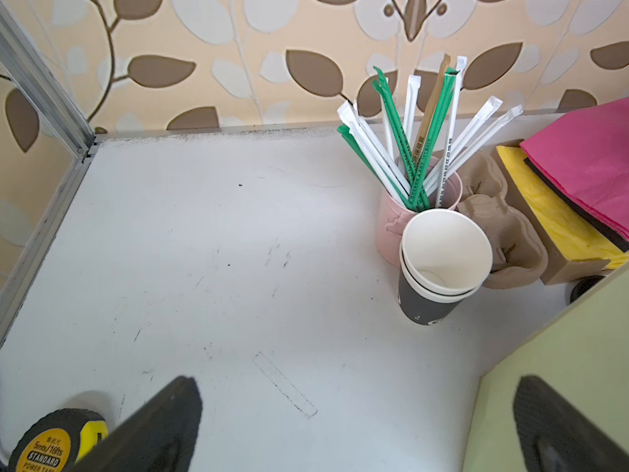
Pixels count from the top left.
Would lining up on the tape measure at (69, 431) mean heading right?
A: Yes
B: No
B

How much reach is still needed along the approach axis to get level with the white straw at (493, 101)?
A: 1338 mm
B: 2823 mm
C: 634 mm
D: 300 mm
D

By how much, and which way, is the white straw at (493, 101) off to the side of the gripper?
A: right: 150 mm
B: left: 150 mm
A

In the gripper's camera frame: up or down to point at the white straw at (493, 101)?
A: down
B: up
B

How far does the hand need to go straight ahead to be even with the tape measure at (69, 431)?
A: 29 mm
B: 58 mm
C: 118 mm
D: 14 mm
C

